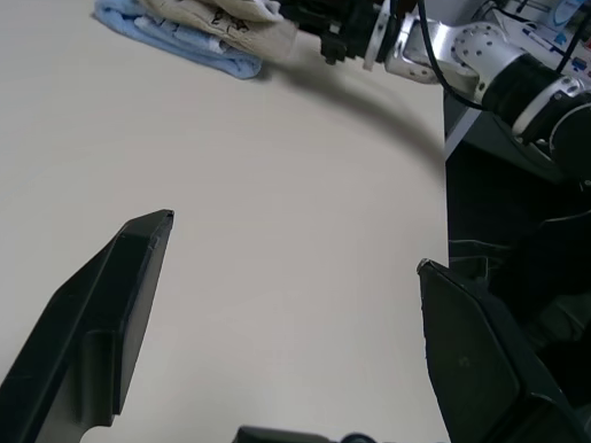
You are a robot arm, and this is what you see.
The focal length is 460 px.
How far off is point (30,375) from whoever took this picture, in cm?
6.4 cm.
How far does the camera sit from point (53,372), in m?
0.065 m.
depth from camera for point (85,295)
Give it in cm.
8.1 cm.
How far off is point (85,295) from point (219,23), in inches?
18.5 in.
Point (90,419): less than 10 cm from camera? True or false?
True.
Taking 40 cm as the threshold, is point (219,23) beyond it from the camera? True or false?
True.
